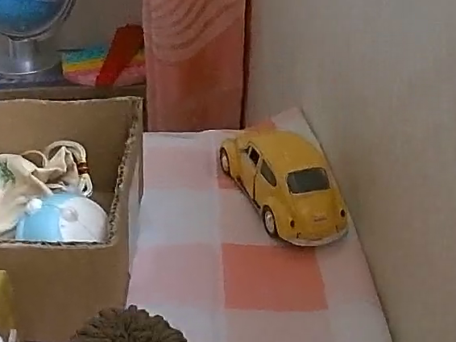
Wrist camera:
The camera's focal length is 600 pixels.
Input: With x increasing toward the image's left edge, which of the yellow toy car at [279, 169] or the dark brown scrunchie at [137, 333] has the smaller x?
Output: the yellow toy car
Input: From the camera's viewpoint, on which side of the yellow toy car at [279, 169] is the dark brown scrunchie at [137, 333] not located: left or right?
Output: right
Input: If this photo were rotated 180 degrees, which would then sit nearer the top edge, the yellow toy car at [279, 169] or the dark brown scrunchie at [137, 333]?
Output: the dark brown scrunchie
